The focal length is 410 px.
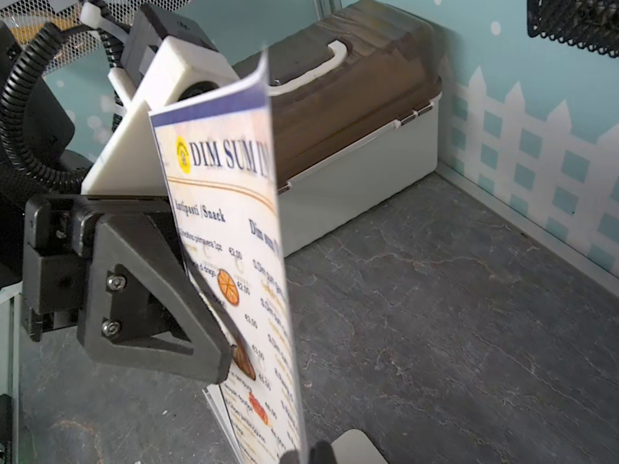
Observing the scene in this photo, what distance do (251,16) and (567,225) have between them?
56.5 centimetres

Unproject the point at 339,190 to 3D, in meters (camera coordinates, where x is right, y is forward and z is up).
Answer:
(0.041, 0.579, 0.053)

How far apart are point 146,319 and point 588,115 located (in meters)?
0.47

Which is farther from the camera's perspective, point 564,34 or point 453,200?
point 453,200

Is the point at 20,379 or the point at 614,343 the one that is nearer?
the point at 614,343

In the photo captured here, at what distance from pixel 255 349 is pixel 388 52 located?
1.507 ft

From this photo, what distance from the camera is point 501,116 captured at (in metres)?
0.54

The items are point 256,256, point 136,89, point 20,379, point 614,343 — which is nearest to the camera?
point 256,256

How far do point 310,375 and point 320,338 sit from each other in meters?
0.05

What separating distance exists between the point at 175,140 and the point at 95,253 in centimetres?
7.2

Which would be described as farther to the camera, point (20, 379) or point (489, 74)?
point (20, 379)

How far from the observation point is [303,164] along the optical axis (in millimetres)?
533

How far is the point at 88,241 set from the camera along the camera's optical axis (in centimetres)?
17.6

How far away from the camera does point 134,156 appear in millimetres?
189

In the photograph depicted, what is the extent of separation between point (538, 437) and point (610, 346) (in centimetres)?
12.3

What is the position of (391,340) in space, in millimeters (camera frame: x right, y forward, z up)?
(100, 492, -124)

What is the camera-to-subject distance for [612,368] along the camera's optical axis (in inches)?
16.24

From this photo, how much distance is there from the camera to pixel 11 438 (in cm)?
53.7

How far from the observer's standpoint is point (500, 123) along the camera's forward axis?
0.55 metres

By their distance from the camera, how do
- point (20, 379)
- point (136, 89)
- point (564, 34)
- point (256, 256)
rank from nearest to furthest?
point (256, 256) → point (136, 89) → point (564, 34) → point (20, 379)

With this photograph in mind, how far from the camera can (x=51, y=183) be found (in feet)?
0.69

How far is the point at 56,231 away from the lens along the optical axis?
18.2 centimetres

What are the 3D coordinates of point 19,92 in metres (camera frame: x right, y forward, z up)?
(-0.131, 0.184, 0.058)
